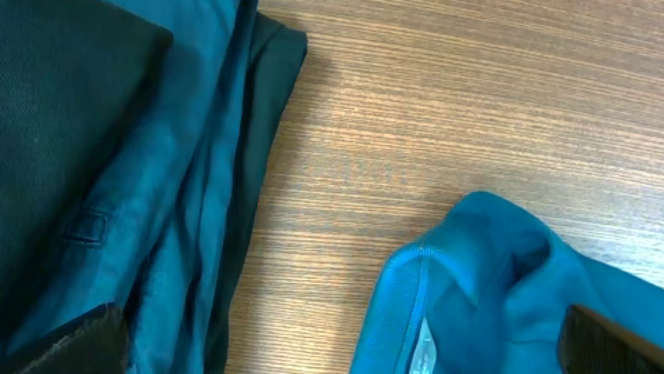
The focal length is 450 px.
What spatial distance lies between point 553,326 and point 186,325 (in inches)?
7.97

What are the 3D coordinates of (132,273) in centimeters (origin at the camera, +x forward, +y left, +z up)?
(19.2, 8.4, -3.6)

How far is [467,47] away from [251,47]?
0.15 meters

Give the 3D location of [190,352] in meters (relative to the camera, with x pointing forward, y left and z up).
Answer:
(0.210, 0.065, -0.076)

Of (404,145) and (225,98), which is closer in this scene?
(225,98)

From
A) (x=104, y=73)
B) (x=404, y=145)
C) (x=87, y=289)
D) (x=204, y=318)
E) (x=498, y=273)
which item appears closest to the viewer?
(x=104, y=73)

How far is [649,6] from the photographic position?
0.31 meters

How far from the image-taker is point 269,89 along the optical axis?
0.24 meters

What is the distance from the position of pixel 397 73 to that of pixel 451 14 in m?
0.06

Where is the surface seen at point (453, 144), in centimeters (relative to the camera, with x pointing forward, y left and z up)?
(29.1, -8.0, 2.8)

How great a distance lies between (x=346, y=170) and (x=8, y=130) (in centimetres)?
17.7

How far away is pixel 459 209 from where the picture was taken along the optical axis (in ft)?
0.92

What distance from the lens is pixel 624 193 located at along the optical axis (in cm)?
30.0

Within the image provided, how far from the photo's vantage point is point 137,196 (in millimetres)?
193

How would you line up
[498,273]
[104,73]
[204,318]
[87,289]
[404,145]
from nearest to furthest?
[104,73]
[87,289]
[204,318]
[498,273]
[404,145]

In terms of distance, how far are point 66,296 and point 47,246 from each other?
0.03 m

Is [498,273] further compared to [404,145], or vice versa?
[404,145]

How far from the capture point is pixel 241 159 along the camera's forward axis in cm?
23.2

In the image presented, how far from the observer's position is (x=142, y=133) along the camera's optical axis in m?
0.19

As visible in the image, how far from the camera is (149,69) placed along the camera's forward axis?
0.18m

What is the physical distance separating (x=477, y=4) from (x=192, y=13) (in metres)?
0.19

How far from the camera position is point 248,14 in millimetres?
229

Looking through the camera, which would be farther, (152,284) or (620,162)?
(620,162)
